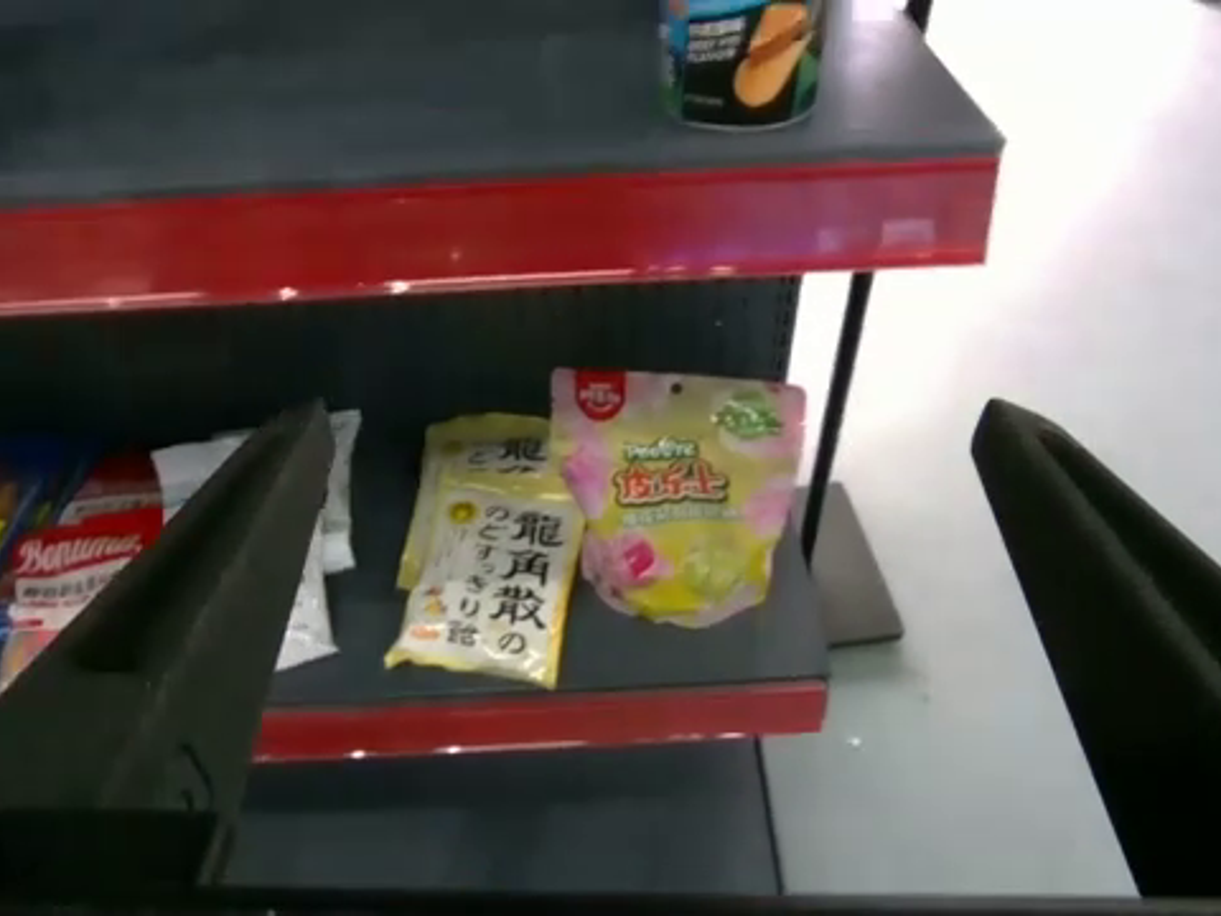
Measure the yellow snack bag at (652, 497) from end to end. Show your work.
Actual span ≈ 15.1 cm
Edges: (573, 492), (789, 507)
Span in the image = √((789 − 573)² + (507 − 492)²) = 217 px
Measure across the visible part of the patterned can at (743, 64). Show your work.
Actual span ≈ 5.6 cm
Edges: (665, 64), (817, 64)
Span in the image = 817 − 665 = 152 px
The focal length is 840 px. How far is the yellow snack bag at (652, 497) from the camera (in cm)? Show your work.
Distance from the camera = focal length × actual span ÷ span in the image = 840 × 15.1 ÷ 217 = 58.5 cm
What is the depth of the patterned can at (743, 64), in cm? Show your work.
Distance from the camera = focal length × actual span ÷ span in the image = 840 × 5.6 ÷ 152 = 30.9 cm
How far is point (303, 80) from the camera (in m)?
0.377
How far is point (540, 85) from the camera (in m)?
0.358
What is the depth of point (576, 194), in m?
0.306
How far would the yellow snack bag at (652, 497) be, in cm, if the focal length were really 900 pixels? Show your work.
Distance from the camera = focal length × actual span ÷ span in the image = 900 × 15.1 ÷ 217 = 62.6 cm
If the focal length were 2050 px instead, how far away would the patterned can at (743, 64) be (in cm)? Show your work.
Distance from the camera = focal length × actual span ÷ span in the image = 2050 × 5.6 ÷ 152 = 75.5 cm
